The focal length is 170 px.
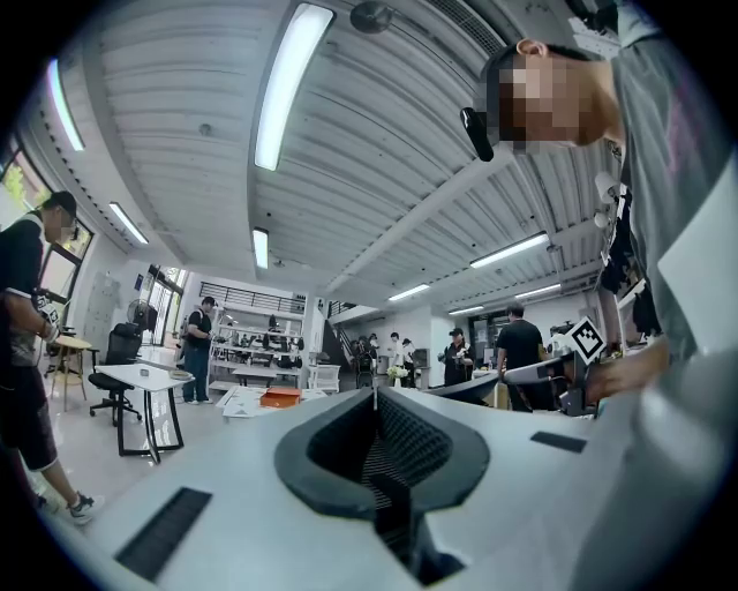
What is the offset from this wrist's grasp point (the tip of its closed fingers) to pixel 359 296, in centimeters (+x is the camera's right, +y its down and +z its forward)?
(-34.5, -9.1, 473.4)

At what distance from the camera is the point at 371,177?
5.246 ft

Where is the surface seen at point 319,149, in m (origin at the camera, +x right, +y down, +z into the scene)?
(-0.474, -1.373, 1.284)

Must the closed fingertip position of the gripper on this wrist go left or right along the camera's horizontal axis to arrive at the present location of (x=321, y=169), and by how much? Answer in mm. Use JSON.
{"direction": "left", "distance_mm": 518}

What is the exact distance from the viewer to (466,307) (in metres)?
4.981

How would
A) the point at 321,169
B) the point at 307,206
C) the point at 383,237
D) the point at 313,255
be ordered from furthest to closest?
1. the point at 313,255
2. the point at 383,237
3. the point at 307,206
4. the point at 321,169

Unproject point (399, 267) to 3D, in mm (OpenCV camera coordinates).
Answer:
(586, -626, 3523)

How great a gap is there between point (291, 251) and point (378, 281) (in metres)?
2.138

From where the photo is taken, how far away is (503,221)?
194.5 centimetres

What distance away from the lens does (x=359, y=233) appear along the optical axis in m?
2.534

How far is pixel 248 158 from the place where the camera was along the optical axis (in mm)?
1143

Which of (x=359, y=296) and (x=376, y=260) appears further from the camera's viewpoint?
(x=359, y=296)

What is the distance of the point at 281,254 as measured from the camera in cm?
314.8

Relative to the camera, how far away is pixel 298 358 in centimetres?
358.3

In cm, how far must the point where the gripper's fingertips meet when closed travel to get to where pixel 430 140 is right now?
183.2

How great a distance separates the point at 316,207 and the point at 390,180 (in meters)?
0.986

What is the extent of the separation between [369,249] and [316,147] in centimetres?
174.1

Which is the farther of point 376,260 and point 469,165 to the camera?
point 376,260

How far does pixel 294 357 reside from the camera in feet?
12.365

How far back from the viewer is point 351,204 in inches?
78.15

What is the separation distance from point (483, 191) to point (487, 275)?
98.52 inches

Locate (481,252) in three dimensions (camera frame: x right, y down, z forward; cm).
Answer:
(195.4, -80.4, 272.4)

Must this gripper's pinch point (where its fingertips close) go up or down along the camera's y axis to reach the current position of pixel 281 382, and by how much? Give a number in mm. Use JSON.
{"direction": "down", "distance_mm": 2034}

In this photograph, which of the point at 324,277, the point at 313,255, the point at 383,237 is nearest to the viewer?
the point at 383,237

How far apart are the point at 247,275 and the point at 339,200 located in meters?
3.296

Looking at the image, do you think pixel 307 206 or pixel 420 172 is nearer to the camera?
pixel 420 172

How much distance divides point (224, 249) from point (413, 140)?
146.40 inches
